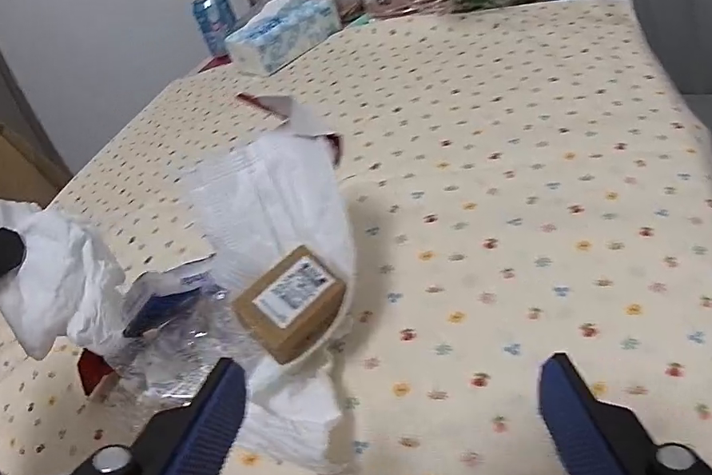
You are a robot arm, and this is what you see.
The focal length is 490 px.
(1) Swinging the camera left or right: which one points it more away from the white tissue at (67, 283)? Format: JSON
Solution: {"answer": "right"}
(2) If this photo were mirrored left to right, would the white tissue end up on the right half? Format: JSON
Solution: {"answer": "yes"}
